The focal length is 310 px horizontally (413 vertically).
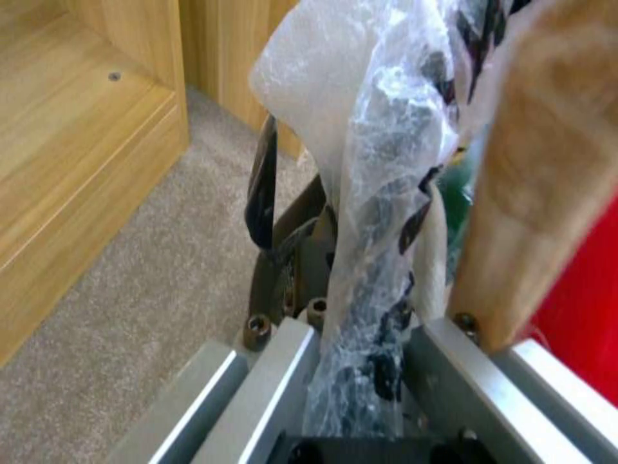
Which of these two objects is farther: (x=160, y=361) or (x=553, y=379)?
(x=160, y=361)

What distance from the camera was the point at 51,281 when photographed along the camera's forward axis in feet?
1.173

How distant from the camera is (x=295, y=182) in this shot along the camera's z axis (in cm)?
55.3

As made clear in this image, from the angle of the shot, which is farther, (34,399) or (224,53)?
(224,53)

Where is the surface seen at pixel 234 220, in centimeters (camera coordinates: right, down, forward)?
(-11.4, -1.7, 49.5)

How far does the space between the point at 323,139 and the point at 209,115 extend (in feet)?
1.650

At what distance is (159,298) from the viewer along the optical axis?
411 mm

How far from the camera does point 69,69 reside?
16.42 inches

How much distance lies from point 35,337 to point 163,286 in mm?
140

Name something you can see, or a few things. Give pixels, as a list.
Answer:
- crinkled clear plastic bag (380, 161)

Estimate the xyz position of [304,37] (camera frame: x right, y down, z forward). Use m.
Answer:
(-0.001, -0.054, 0.114)

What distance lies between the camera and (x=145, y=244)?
17.17 inches

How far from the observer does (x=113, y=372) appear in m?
0.363

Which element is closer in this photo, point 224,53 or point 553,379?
point 553,379

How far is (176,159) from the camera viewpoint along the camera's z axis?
0.502 meters

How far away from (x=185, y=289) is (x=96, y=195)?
0.450 ft

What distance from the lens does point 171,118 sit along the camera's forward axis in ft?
1.503

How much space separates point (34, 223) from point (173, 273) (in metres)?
0.154
